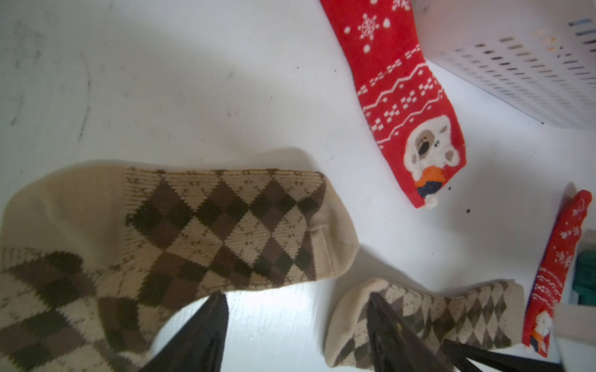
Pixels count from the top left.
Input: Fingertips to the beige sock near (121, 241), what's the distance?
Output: Around 90 mm to the beige sock near (121, 241).
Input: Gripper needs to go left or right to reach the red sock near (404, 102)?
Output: The red sock near (404, 102)? right.
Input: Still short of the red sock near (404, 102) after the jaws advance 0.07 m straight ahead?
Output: Yes
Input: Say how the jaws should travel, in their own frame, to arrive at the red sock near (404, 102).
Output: The gripper should go 81 mm right, 69 mm up and 103 mm forward.
